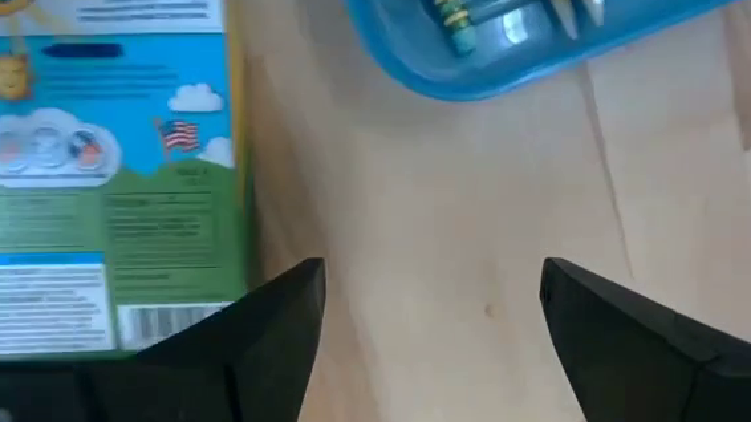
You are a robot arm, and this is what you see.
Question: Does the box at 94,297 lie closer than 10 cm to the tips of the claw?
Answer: yes

